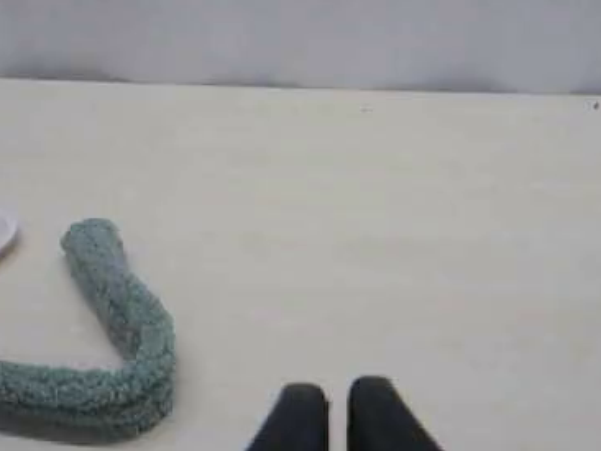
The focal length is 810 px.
The photo places the point at column 104, row 443 at a depth of 0.36m.
Of the point at column 135, row 207 and the scarf seen at column 45, row 391, the lower depth value goes to the scarf seen at column 45, row 391.
The distance between the lens and the point at column 419, row 361 is 0.41m.
Of the point at column 181, row 100 and the point at column 478, row 276, the one with the larger depth is the point at column 181, row 100.
Looking at the point at column 9, row 110 and the point at column 350, row 302, the one further back is the point at column 9, row 110.
Measured in 3D, the distance from the point at column 478, row 276 to the scarf seen at column 45, row 391 is 0.25m.
Measured point to point, the point at column 350, row 302 and the point at column 104, row 443 are 0.15m apart.
